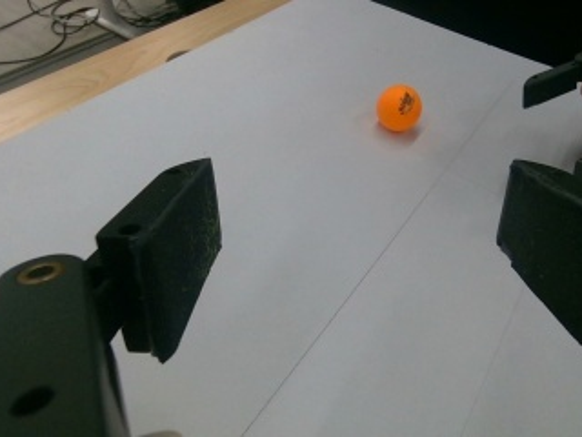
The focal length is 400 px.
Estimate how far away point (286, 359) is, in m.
0.223
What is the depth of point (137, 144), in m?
0.321
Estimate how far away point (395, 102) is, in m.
0.337
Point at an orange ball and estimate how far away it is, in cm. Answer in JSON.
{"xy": [401, 104], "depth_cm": 33.6}
